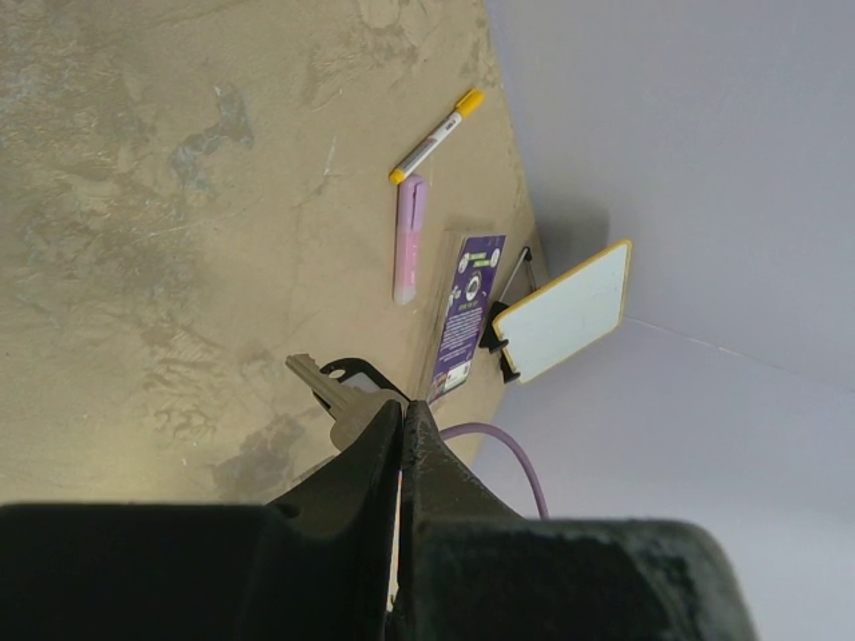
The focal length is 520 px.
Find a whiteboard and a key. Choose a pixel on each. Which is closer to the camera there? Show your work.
Whiteboard: at (556, 321), depth ≈ 76.8 cm
Key: at (354, 406), depth ≈ 15.7 cm
Depths: 15.7 < 76.8
Closer: key
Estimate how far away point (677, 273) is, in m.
0.74
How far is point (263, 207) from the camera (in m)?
0.31
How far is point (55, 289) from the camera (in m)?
0.23
